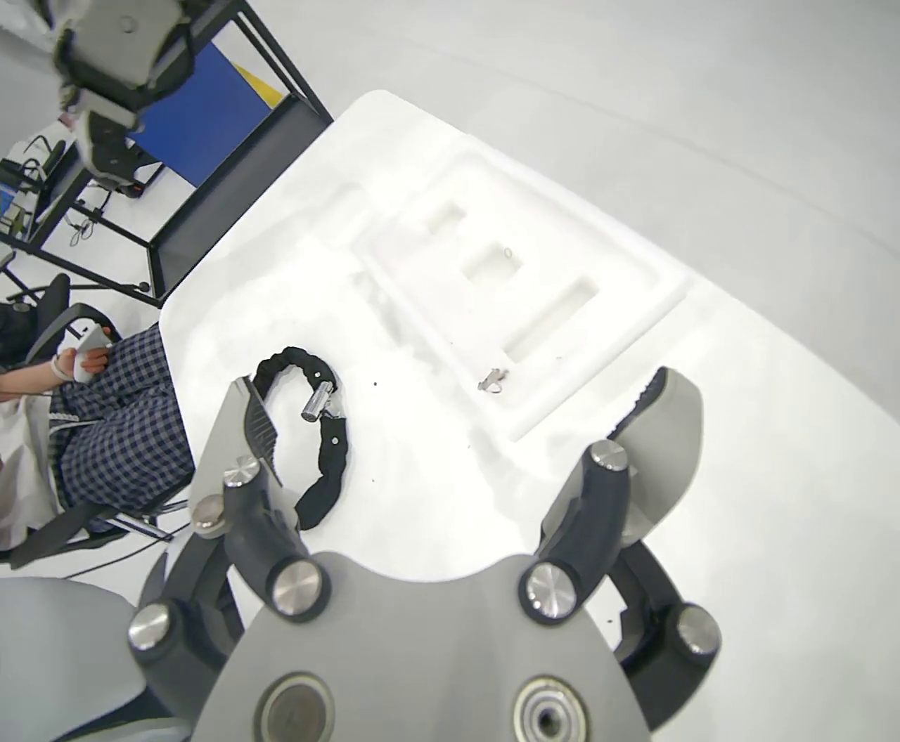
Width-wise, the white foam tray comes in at 205 millimetres.
